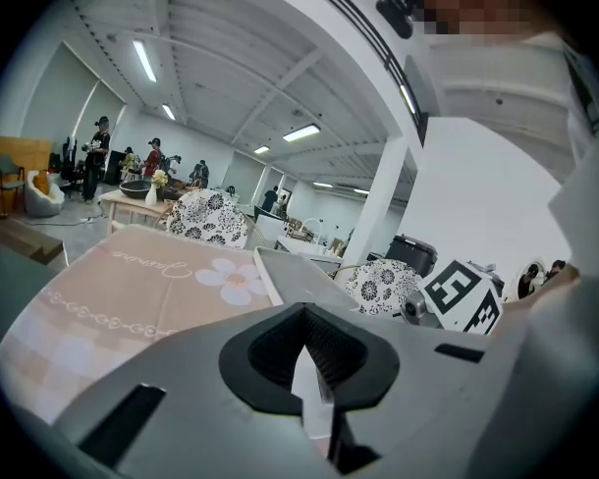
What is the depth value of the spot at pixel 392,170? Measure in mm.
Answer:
~1657 mm
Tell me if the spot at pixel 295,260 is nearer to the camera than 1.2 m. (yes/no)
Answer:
yes
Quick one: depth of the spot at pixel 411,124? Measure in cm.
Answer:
~152.7 cm
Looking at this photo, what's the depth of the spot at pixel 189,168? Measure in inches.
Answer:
~177.2 in
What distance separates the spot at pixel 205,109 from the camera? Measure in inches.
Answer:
~105.2 in
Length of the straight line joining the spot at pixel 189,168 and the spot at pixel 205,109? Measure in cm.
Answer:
~262.1 cm
